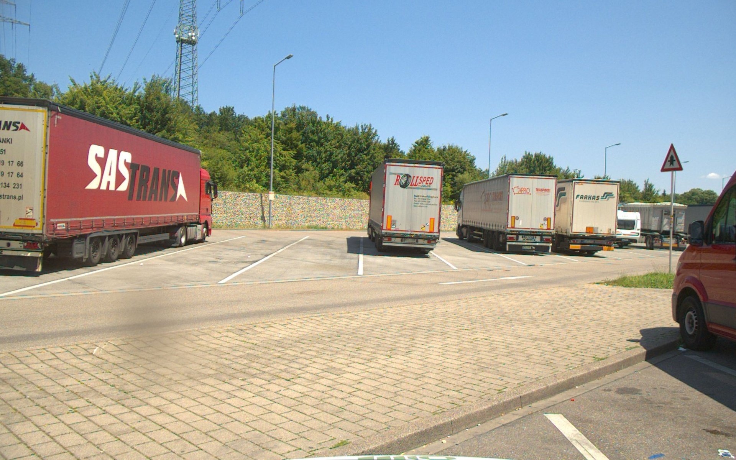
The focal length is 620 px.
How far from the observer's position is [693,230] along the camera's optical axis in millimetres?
7695

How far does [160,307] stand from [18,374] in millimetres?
5281

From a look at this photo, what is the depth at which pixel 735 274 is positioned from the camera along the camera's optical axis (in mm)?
7184

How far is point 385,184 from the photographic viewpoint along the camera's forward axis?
26676 mm

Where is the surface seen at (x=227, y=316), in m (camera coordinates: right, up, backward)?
(-2.30, -1.34, -9.68)

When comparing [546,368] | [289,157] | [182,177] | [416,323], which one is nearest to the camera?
[546,368]

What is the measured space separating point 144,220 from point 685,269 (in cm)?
1756

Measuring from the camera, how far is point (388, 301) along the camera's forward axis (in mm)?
11990

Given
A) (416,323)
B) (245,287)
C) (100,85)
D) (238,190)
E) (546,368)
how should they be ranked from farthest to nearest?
(238,190)
(100,85)
(245,287)
(416,323)
(546,368)

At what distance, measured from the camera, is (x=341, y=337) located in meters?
7.59

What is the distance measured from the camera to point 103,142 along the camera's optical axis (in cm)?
1760

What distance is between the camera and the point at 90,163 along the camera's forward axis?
16.9 metres

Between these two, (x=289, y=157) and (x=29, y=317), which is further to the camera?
(x=289, y=157)

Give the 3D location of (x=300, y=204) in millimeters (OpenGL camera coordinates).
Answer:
(-6060, 1718, -51123)

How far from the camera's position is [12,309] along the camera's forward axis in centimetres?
1029

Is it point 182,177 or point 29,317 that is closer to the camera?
point 29,317

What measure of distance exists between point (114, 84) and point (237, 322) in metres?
39.7

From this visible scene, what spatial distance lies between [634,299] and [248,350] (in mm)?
8542

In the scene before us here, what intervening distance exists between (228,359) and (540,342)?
3.81 m

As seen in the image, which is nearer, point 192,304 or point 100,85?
point 192,304

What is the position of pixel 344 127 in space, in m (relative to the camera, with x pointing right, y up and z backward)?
(-2.92, 9.42, -61.89)

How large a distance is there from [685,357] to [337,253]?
65.6 ft

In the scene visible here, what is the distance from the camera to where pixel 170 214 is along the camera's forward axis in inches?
939
